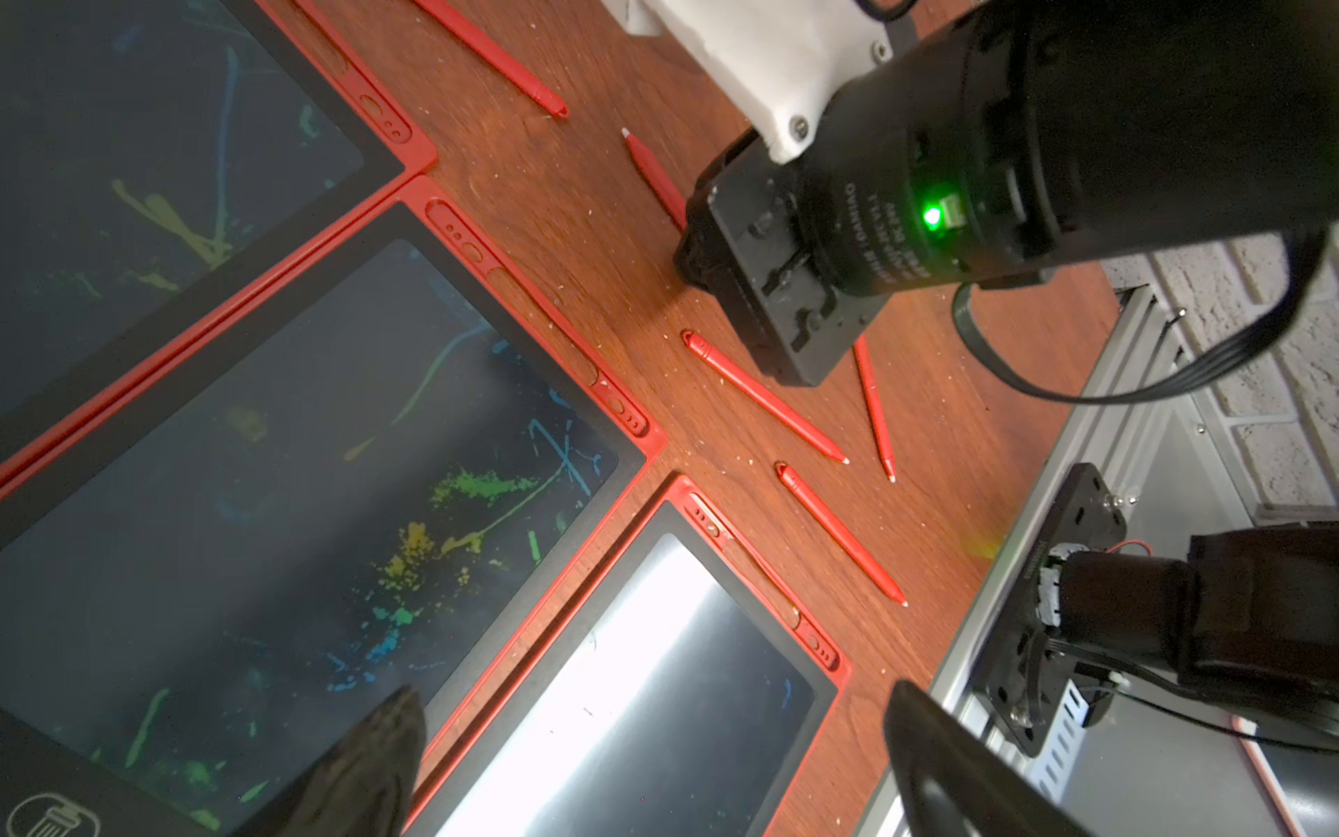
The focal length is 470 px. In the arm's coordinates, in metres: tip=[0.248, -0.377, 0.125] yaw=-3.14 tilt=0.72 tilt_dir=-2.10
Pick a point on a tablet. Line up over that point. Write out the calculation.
Tablet: pixel (291, 470)
Spot straight below the gripper: (554, 596)
Gap right in the picture: about -0.091 m
Gap up in the picture: about 0.046 m
Picture right, in the arm's axes = (cos(yaw), sin(yaw)) = (cos(-3.14), sin(-3.14)) = (-1.000, -0.002)
Picture up, in the arm's axes = (-sin(yaw), cos(yaw)) = (0.002, -1.000)
Move = gap right * picture right + gap up * picture up = -0.091 * (-1.000, -0.002) + 0.046 * (0.002, -1.000) = (0.091, -0.046) m
New position = tip + move = (0.248, -0.377) + (0.091, -0.046) = (0.339, -0.423) m
Length of the move = sqrt(0.091^2 + (-0.046)^2) = 0.102 m
Lined up already (within 0.02 m)? 0.102 >= 0.02, so no
